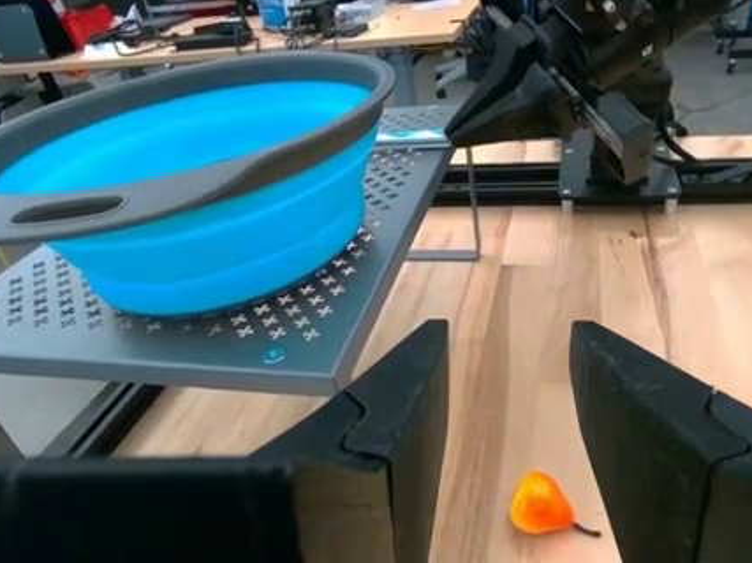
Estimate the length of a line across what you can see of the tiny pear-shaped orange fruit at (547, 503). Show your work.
True size ≈ 3.2 cm
Opposite edges: (511, 503), (569, 503)
Apparent size = 569 − 511 = 58 px
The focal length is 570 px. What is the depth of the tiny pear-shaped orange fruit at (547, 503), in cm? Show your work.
Depth = focal length × true size / apparent size = 570 × 3.2 / 58 = 31.4 cm
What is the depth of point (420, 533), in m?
0.077
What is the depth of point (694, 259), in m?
0.523
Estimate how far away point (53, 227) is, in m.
0.173
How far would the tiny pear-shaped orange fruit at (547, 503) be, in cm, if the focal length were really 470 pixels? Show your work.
Depth = focal length × true size / apparent size = 470 × 3.2 / 58 = 25.9 cm
